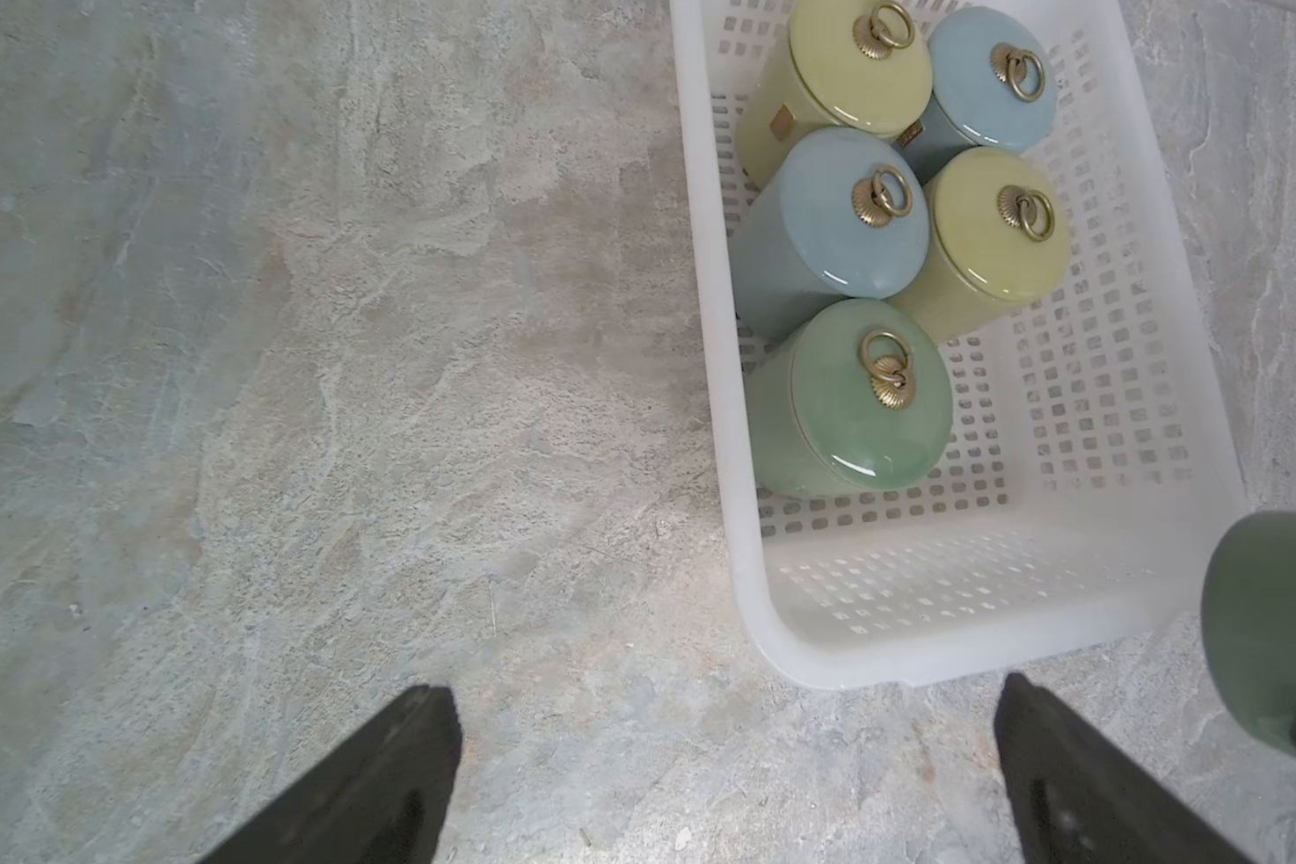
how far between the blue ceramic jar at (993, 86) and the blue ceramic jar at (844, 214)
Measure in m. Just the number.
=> 0.116
